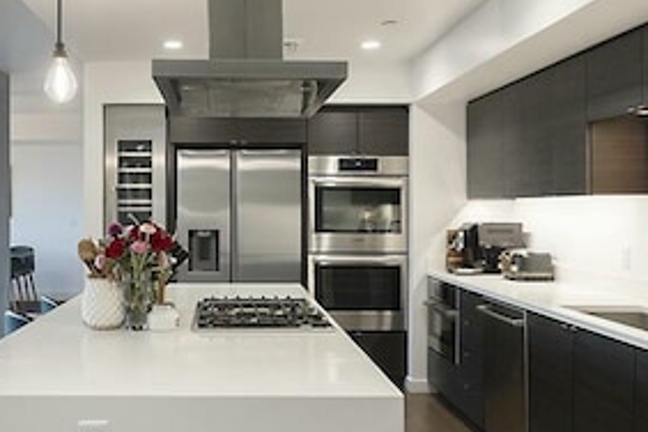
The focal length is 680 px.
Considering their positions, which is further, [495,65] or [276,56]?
[495,65]

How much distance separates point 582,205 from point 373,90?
172 centimetres

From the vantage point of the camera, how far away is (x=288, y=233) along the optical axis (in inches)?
204

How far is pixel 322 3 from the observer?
362cm

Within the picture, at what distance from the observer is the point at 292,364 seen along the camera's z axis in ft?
6.39

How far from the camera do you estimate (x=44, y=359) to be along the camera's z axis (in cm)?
190

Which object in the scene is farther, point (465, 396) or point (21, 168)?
point (21, 168)

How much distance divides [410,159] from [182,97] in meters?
2.67

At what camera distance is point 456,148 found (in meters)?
5.38

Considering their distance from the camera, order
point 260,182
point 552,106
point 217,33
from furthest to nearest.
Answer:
point 260,182 → point 552,106 → point 217,33

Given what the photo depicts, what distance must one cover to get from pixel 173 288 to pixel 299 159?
5.65ft

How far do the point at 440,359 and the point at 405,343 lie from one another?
392 mm

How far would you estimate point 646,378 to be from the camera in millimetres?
2650

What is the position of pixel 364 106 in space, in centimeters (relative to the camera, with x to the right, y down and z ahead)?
(28, -84, 530)

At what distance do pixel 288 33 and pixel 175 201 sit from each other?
1.59 m

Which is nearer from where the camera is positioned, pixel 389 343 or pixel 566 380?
pixel 566 380

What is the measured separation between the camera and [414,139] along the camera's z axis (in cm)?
531

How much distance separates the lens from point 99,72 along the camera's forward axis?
4915mm

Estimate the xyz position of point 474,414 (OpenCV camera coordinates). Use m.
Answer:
(0.89, 1.23, 4.37)

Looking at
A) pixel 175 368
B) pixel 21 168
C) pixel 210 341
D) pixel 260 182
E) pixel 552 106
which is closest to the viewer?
pixel 175 368

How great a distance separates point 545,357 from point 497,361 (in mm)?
588

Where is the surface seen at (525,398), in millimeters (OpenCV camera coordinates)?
(993, 931, 3652)

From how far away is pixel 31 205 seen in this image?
971cm
